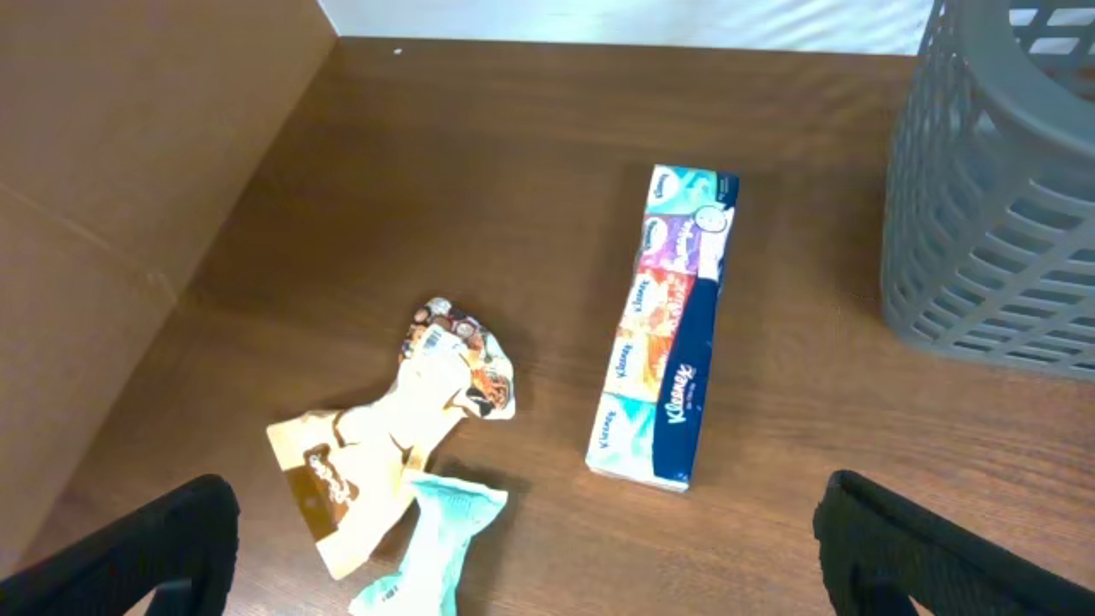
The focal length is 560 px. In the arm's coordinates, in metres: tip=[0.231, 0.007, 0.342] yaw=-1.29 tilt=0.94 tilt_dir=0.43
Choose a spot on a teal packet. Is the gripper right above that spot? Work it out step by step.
Teal packet: pixel (462, 505)
Going straight down, the gripper lands at: (640, 573)
Error right in the image ≈ -0.127 m
Error up in the image ≈ 0.045 m
Image right, in the arm's axes = (cos(yaw), sin(yaw)) = (cos(-1.29), sin(-1.29)) = (0.277, -0.961)
Image up, in the arm's axes = (-sin(yaw), cos(yaw)) = (0.961, 0.277)
Move = error right * image right + error up * image up = -0.127 * (0.277, -0.961) + 0.045 * (0.961, 0.277) = (0.008, 0.135) m
Goal = tip + move = (0.231, 0.007) + (0.008, 0.135) = (0.239, 0.142) m
Distance to move = sqrt(0.008^2 + 0.135^2) = 0.135 m
Lined up (within 0.02 m)? 0.135 >= 0.02, so no
